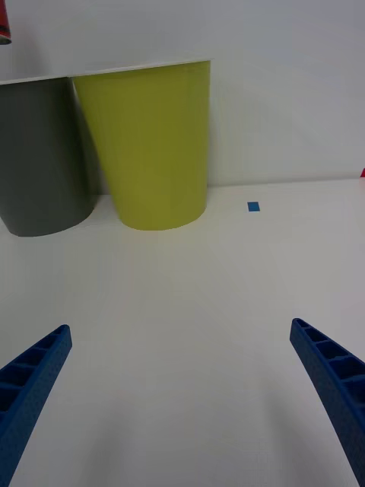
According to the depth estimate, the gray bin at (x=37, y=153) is 0.46 m from the camera.
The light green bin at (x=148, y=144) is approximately 0.17 m in width.
